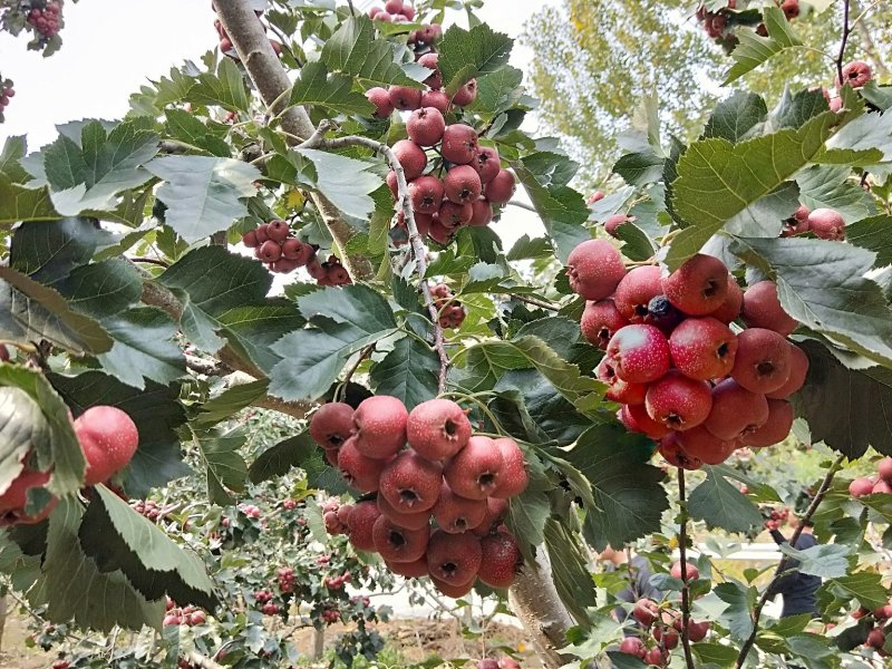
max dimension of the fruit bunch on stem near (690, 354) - 11 centimeters
